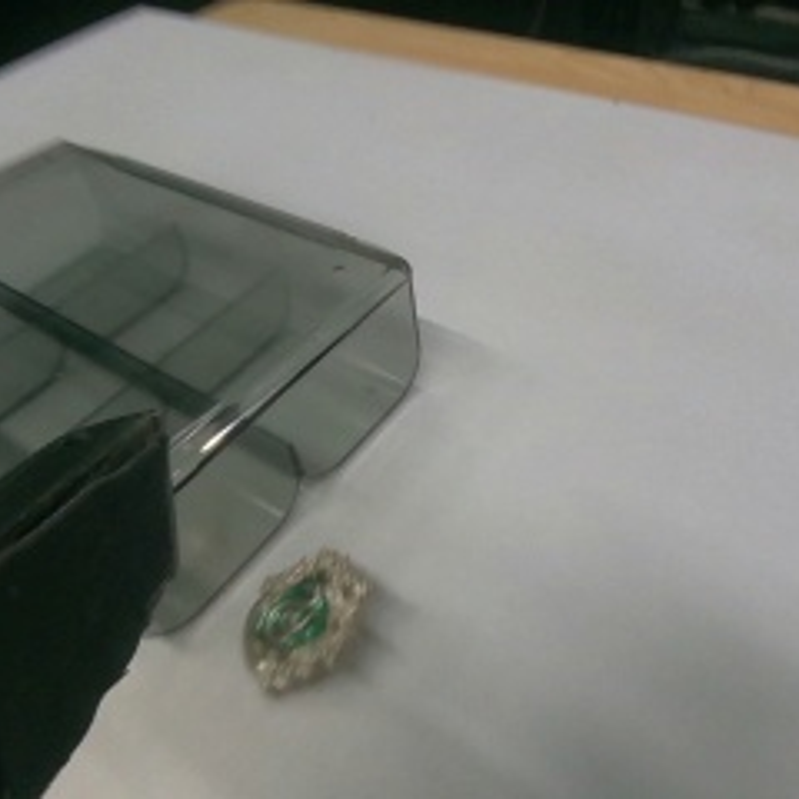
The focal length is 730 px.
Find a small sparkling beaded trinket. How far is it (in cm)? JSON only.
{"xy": [304, 617], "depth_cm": 18.4}
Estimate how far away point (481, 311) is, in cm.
27.4
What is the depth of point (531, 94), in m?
0.396
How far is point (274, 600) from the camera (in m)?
0.191
